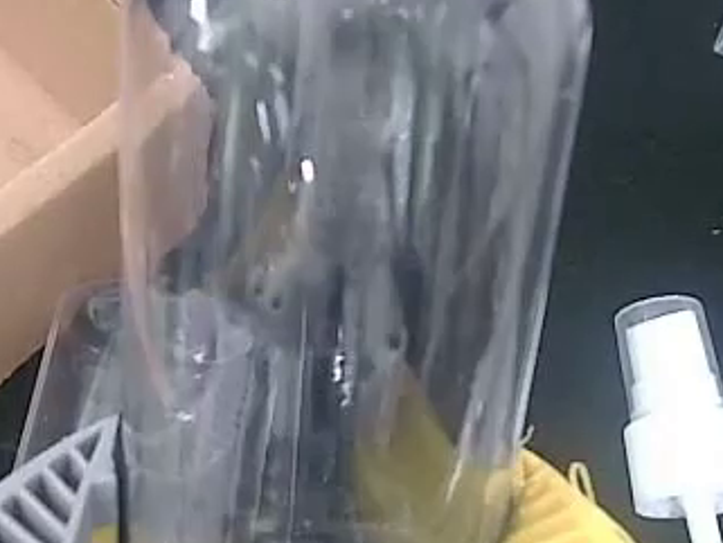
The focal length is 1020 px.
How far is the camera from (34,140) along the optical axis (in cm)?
24.4

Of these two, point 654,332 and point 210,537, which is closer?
point 210,537

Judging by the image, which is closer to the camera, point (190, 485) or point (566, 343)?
point (190, 485)

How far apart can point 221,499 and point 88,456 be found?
2.1 centimetres

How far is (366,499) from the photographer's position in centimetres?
10.5

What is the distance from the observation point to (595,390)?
0.23 metres

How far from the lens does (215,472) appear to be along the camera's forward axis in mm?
104

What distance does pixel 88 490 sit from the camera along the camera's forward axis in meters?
0.11

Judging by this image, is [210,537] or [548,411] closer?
[210,537]

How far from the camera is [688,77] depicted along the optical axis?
28.4 centimetres

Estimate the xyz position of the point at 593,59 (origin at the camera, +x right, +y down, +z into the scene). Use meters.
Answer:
(0.061, -0.056, 0.283)

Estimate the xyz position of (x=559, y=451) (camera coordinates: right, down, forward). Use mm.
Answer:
(42, 39, 226)

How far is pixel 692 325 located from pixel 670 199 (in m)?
0.05

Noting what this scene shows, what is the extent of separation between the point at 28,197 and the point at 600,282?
0.448 ft

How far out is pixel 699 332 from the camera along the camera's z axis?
0.23 meters

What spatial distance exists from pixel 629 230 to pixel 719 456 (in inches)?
2.66

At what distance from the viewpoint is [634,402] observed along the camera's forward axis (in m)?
0.22

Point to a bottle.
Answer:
(350, 149)
